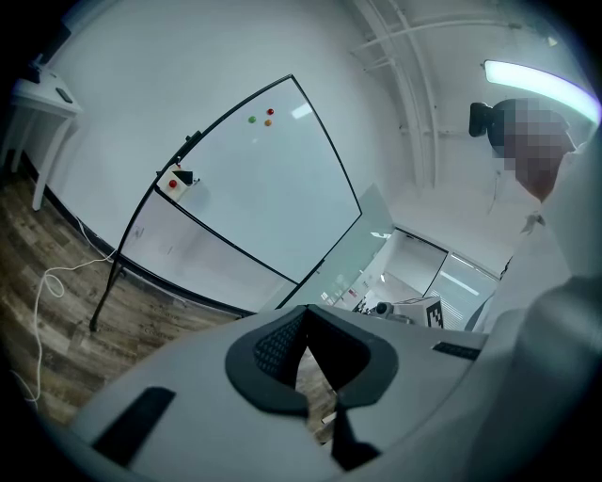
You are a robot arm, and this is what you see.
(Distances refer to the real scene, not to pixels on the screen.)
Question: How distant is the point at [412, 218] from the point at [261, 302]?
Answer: Roughly 264 cm.

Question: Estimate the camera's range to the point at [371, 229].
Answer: 177 cm, roughly.

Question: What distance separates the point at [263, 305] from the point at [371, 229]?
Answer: roughly 168 cm

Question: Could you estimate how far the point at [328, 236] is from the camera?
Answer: About 118 cm from the camera.

